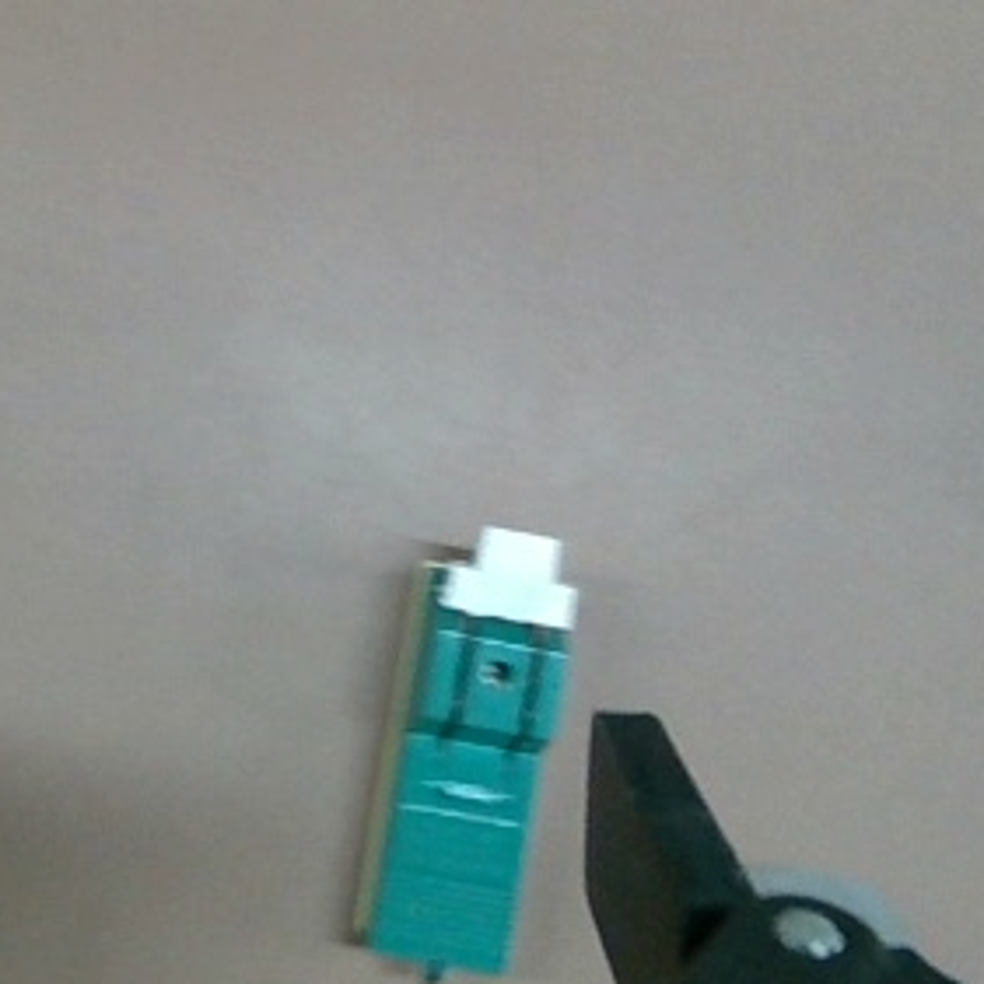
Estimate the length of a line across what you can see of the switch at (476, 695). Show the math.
Real span: about 13.6 cm
Opposite edges: (424, 970), (508, 529)
Span in the image = sqrt((508 - 424)^2 + (970 - 529)^2) = 449 px
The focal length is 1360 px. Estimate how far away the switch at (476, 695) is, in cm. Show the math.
Depth = focal length * real span / span in the image = 1360 * 13.6 / 449 = 41.2 cm
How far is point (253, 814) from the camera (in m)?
0.439
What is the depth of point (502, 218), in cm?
48.0
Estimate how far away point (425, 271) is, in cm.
47.5
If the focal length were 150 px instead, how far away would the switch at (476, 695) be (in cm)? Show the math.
Depth = focal length * real span / span in the image = 150 * 13.6 / 449 = 4.5 cm
